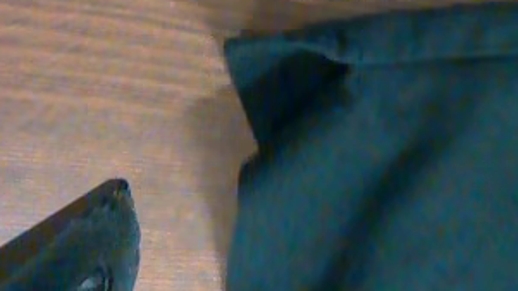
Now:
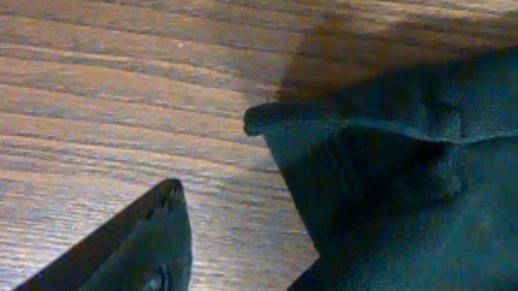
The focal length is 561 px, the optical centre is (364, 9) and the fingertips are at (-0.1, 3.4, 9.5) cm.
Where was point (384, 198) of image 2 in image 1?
[308, 102]
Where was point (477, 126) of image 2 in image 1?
[369, 55]
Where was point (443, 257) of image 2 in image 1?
[347, 143]
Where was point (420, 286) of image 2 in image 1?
[331, 163]
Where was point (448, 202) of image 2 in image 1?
[348, 109]
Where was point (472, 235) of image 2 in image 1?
[364, 128]
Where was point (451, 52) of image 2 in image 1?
[351, 13]
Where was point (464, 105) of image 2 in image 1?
[362, 41]
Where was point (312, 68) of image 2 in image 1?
[260, 21]
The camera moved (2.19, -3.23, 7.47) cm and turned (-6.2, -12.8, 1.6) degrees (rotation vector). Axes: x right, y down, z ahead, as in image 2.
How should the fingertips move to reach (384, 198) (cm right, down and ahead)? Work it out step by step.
Same point in image 1: (308, 102)
Lens distortion: small
Corrected for the turn = (308, 102) rotated by (6.2, 12.8, -1.6) degrees = (436, 40)
Shift in y = 40 - 198 = -158 px
Pixels from centre = 40 - 9 = 31 px
Depth = (focal length · move down - pixels from centre · move ahead) / shift = (561 · (-3.23) - 31 · 7.47) / (-158) = (-1812.03 - 231.57) / (-158) = -2043.6 / (-158) = 12.9 cm
Right of the camera = (x - centre x) · depth / focal length = (384 - 364) · 12.9 / 561 = 0.5 cm
Down from the camera = (y - centre y) · depth / focal length = (198 - 9) · 12.9 / 561 = 4.3 cm
Offset = (right, down, depth) - fingertips = (0.5, 4.3, 12.9) - (-0.1, 3.4, 9.5) = (0.6, 0.9, 3.4) cm
Between the fingers? no
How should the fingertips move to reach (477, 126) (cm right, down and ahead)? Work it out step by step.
Same point in image 1: (369, 55)
Lens distortion: small
Corrected for the turn = (369, 55) rotated by (6.2, 12.8, -1.6) degrees = (497, -8)
Shift in y = -8 - 126 = -134 px
Pixels from centre = -8 - 9 = -17 px
Depth = (focal length · move down - pixels from centre · move ahead) / shift = (561 · (-3.23) - (-17) · 7.47) / (-134) = (-1812.03 - (-126.99)) / (-134) = -1685.04 / (-134) = 12.6 cm
Right of the camera = (x - centre x) · depth / focal length = (477 - 364) · 12.6 / 561 = 2.5 cm
Down from the camera = (y - centre y) · depth / focal length = (126 - 9) · 12.6 / 561 = 2.6 cm
Offset = (right, down, depth) - fingertips = (2.5, 2.6, 12.6) - (-0.1, 3.4, 9.5) = (2.6, -0.8, 3.1) cm
Between the fingers? no
